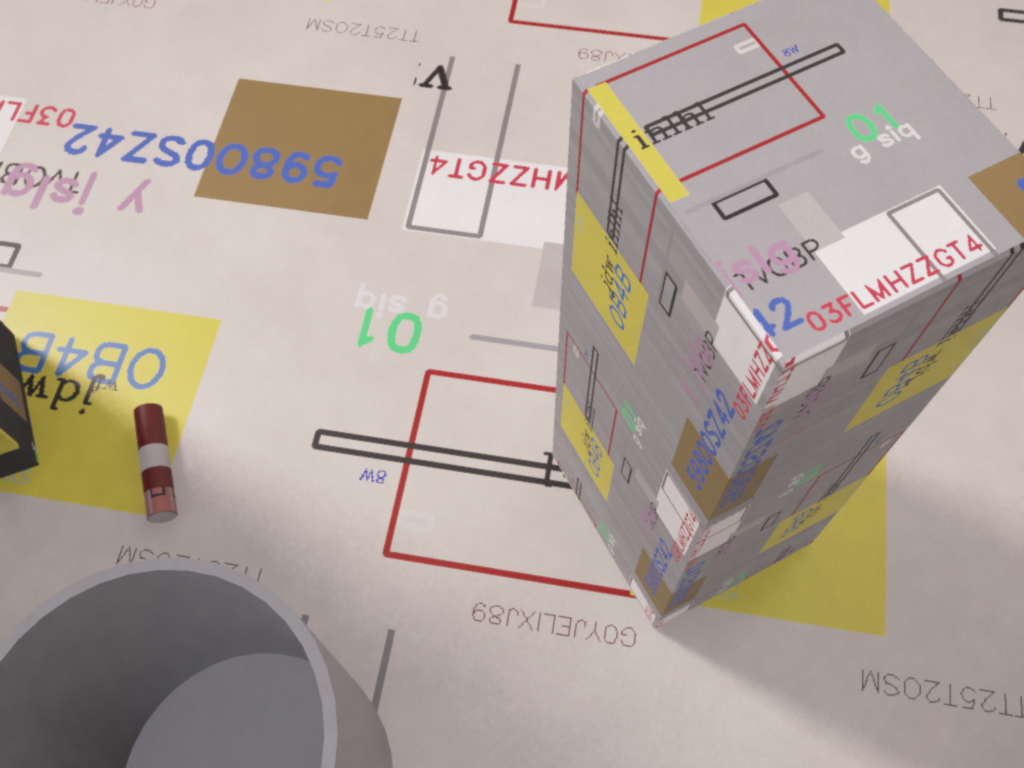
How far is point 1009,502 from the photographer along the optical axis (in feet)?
1.17

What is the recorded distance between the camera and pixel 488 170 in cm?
42.6

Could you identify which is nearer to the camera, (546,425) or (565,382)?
(565,382)

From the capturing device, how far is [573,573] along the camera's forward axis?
348mm

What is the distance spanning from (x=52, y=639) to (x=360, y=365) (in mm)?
164

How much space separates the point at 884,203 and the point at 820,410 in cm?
4.4

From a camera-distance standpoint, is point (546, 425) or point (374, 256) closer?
point (546, 425)

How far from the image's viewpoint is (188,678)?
1.081ft

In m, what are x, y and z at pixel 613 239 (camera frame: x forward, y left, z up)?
(0.212, -0.022, 0.031)

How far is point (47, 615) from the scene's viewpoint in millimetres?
240

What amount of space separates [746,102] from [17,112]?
373 mm

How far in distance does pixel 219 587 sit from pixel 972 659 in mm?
244

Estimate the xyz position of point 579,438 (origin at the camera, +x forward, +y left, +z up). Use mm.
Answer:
(318, -21, -17)

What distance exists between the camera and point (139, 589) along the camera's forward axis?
254 millimetres

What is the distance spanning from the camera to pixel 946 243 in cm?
17.5

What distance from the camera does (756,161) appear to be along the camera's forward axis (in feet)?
0.60

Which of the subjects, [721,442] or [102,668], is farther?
[102,668]

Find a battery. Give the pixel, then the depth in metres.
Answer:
(155,463), 0.357 metres
